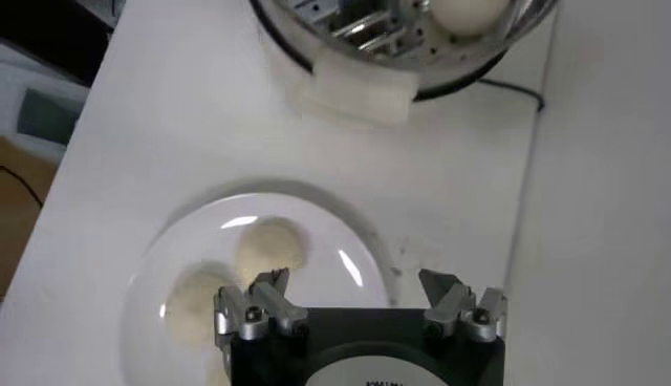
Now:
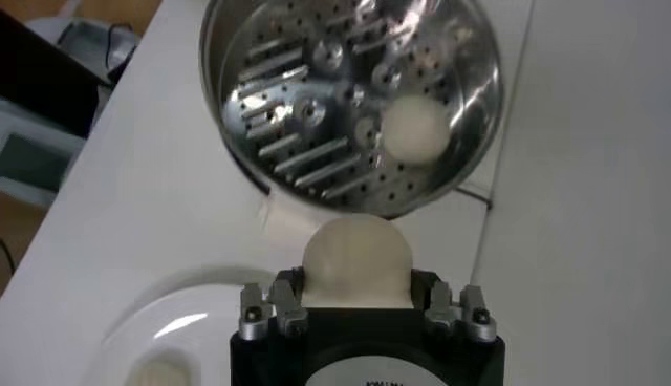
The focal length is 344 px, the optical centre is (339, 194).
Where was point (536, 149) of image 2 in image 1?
[589, 41]
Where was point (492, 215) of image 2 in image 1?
[544, 116]
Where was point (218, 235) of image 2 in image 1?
[252, 146]
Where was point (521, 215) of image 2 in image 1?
[574, 114]
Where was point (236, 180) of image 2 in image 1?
[266, 88]
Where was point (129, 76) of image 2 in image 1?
out of view
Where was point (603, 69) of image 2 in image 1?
out of view
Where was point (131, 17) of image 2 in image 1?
out of view
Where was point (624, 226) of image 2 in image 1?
out of view
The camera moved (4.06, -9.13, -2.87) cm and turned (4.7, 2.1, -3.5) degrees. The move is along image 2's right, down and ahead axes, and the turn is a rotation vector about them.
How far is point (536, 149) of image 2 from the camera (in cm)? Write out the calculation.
In image 1: (589, 41)
Lens distortion: small
Corrected for the turn = (589, 41) rotated by (-4.7, -2.1, 3.5) degrees = (571, 91)
Parallax in y = 91 − 149 = -58 px
Pixels from centre = 91 − 194 = -103 px
Depth = (focal length × move down − pixels from centre × move ahead) ÷ parallax = (344 × (-9.13) − (-103) × (-2.87)) ÷ (-58) = (-3140.72 − 295.61) ÷ (-58) = -3436.33 ÷ (-58) = 59.2 cm
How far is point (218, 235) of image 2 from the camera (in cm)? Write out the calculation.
In image 1: (252, 146)
Lens distortion: small
Corrected for the turn = (252, 146) rotated by (-4.7, -2.1, 3.5) degrees = (242, 169)
Parallax in y = 169 − 235 = -66 px
Pixels from centre = 169 − 194 = -25 px
Depth = (focal length × move down − pixels from centre × move ahead) ÷ parallax = (344 × (-9.13) − (-25) × (-2.87)) ÷ (-66) = (-3140.72 − 71.75) ÷ (-66) = -3212.47 ÷ (-66) = 48.7 cm
